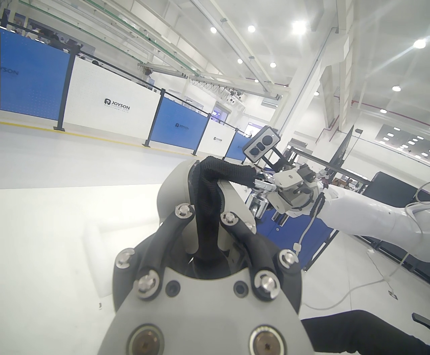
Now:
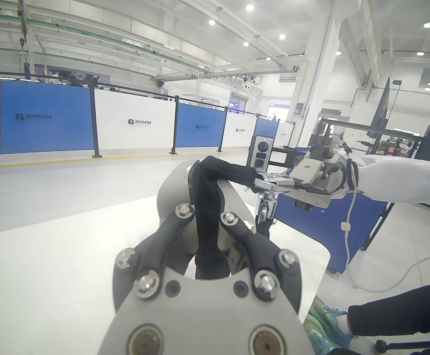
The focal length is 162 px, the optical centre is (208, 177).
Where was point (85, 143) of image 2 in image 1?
[49, 111]
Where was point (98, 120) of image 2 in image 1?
[71, 90]
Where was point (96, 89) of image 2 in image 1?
[77, 57]
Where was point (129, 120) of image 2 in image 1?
[106, 99]
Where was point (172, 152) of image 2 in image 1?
[146, 145]
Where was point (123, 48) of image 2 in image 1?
[117, 25]
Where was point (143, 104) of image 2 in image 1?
[126, 87]
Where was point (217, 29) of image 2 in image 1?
[217, 38]
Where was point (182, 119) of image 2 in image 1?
[164, 114]
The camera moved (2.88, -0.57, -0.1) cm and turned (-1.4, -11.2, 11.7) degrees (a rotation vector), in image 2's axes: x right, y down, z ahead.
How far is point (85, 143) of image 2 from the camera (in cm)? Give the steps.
In image 1: (49, 111)
Lens distortion: too large to triangulate
Depth by eye ≈ 258.2 cm
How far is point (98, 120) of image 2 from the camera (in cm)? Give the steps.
In image 1: (71, 90)
Lens distortion: too large to triangulate
Depth by eye ≈ 255.9 cm
